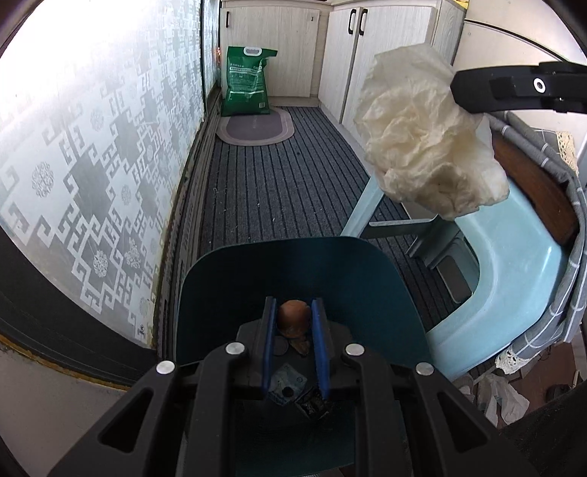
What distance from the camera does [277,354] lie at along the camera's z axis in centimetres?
41.2

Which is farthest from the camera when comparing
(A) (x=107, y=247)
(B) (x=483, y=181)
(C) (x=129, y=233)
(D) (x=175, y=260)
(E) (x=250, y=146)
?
(E) (x=250, y=146)

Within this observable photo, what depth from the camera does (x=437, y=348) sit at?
18.5 centimetres

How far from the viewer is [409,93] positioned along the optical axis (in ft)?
0.242

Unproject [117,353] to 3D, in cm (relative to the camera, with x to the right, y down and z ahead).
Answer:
(-18.4, 11.8, 16.9)

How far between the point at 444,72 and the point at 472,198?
0.179 ft

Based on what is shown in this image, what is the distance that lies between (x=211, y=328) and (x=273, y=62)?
1.357 m

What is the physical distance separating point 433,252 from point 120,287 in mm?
682

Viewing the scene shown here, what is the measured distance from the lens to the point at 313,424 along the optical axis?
31.9 centimetres

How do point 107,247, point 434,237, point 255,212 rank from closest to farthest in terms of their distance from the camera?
1. point 107,247
2. point 434,237
3. point 255,212

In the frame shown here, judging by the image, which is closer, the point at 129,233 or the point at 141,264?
the point at 129,233

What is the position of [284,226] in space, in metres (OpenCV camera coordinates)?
(-0.024, -0.032, 0.643)

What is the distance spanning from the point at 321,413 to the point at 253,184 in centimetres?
67.1

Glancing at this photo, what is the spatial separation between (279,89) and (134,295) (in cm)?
134.9

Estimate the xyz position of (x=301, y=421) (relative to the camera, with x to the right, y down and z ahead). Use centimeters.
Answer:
(1.5, 32.8, 32.4)

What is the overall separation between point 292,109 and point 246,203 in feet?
2.892

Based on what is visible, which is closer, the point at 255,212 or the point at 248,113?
the point at 255,212

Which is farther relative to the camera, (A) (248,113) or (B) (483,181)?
(A) (248,113)

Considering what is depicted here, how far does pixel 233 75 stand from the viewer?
38.79 inches

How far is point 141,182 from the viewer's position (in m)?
0.304

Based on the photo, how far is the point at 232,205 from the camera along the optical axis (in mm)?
683

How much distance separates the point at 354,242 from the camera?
0.256m

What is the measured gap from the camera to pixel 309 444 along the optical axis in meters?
0.295
